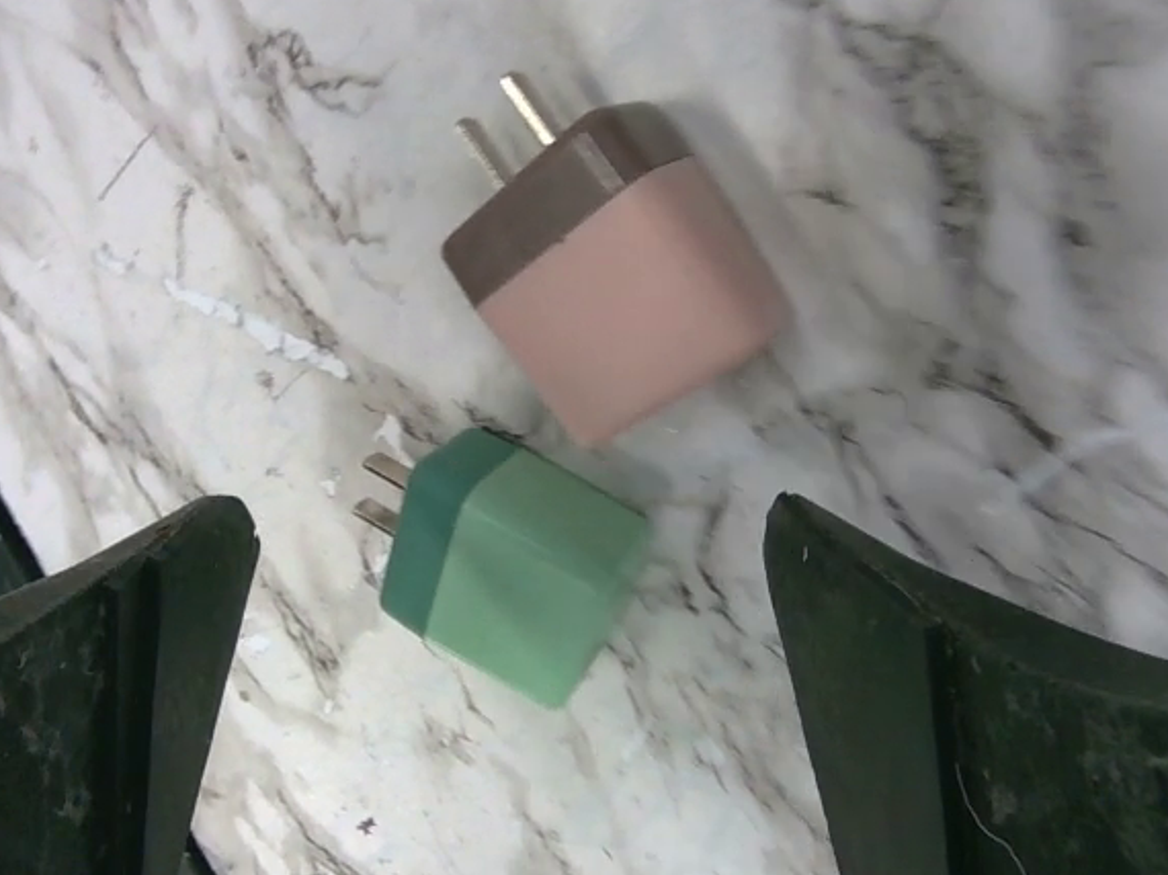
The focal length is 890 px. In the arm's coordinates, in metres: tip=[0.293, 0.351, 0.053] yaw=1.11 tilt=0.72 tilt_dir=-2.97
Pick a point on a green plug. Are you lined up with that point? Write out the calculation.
Green plug: pixel (515, 560)
Where the gripper would land if lowered vertically: (599, 439)
Offset right in the picture ≈ -0.006 m
Offset up in the picture ≈ -0.017 m
Picture right, in the arm's axes = (cos(yaw), sin(yaw)) = (cos(1.11), sin(1.11)) = (0.445, 0.896)
Picture up, in the arm's axes = (-sin(yaw), cos(yaw)) = (-0.896, 0.445)
Move = offset right * picture right + offset up * picture up = -0.006 * (0.445, 0.896) + (-0.017) * (-0.896, 0.445) = (0.013, -0.013) m
New position = tip + move = (0.293, 0.351) + (0.013, -0.013) = (0.306, 0.338) m
Length of the move = sqrt(0.013^2 + (-0.013)^2) = 0.018 m
Lined up (within 0.02 m)? 0.018 < 0.02, so yes
